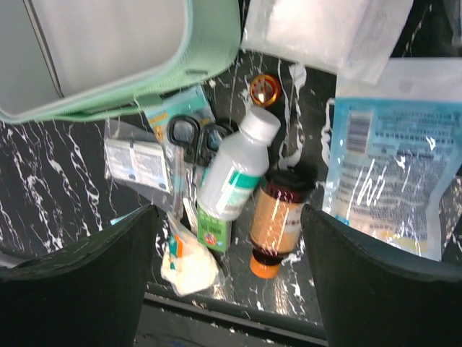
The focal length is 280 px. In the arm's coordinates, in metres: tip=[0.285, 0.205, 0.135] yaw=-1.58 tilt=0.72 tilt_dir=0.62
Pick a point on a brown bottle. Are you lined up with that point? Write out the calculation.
Brown bottle: at (283, 194)
Where the gripper would land if lowered vertically: (294, 160)
Gap right in the picture ≈ 0.004 m
Gap up in the picture ≈ -0.017 m
Picture right, in the arm's axes = (cos(yaw), sin(yaw)) = (cos(-1.58), sin(-1.58)) = (-0.009, -1.000)
Picture up, in the arm's axes = (-sin(yaw), cos(yaw)) = (1.000, -0.009)
Move = gap right × picture right + gap up × picture up = 0.004 × (-0.009, -1.000) + (-0.017) × (1.000, -0.009) = (-0.017, -0.004) m
New position = tip + move = (0.285, 0.205) + (-0.017, -0.004) = (0.268, 0.201) m
Length of the move = √((-0.017)² + (-0.004)²) = 0.017 m
Lined up (within 0.02 m)? 0.017 < 0.02, so yes
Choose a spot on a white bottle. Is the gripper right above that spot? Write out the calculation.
White bottle: at (241, 162)
Where the gripper would land if lowered vertically: (294, 160)
Gap right in the picture ≈ -0.032 m
Gap up in the picture ≈ 0.006 m
Picture right, in the arm's axes = (cos(yaw), sin(yaw)) = (cos(-1.58), sin(-1.58)) = (-0.009, -1.000)
Picture up, in the arm's axes = (-sin(yaw), cos(yaw)) = (1.000, -0.009)
Move = gap right × picture right + gap up × picture up = -0.032 × (-0.009, -1.000) + 0.006 × (1.000, -0.009) = (0.006, 0.032) m
New position = tip + move = (0.285, 0.205) + (0.006, 0.032) = (0.291, 0.237) m
Length of the move = √(0.006² + 0.032²) = 0.033 m
Lined up (within 0.02 m)? 0.033 ≥ 0.02, so no
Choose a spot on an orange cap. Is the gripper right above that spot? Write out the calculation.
Orange cap: at (265, 271)
Where the gripper would land if lowered vertically: (294, 160)
Gap right in the picture ≈ -0.014 m
Gap up in the picture ≈ -0.100 m
Picture right, in the arm's axes = (cos(yaw), sin(yaw)) = (cos(-1.58), sin(-1.58)) = (-0.009, -1.000)
Picture up, in the arm's axes = (-sin(yaw), cos(yaw)) = (1.000, -0.009)
Move = gap right × picture right + gap up × picture up = -0.014 × (-0.009, -1.000) + (-0.100) × (1.000, -0.009) = (-0.100, 0.015) m
New position = tip + move = (0.285, 0.205) + (-0.100, 0.015) = (0.185, 0.220) m
Length of the move = √((-0.100)² + 0.015²) = 0.101 m
Lined up (within 0.02 m)? 0.101 ≥ 0.02, so no
